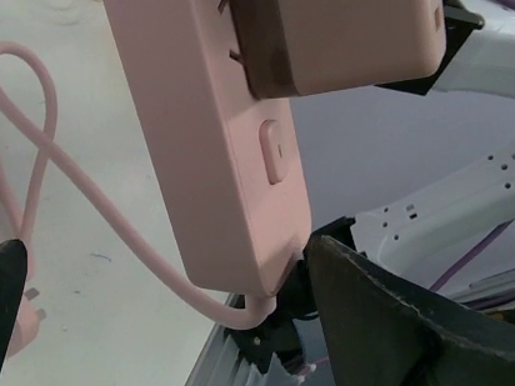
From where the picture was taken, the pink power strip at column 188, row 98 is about 12 cm away.
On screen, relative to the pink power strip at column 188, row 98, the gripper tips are lower.
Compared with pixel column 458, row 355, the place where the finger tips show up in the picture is higher.
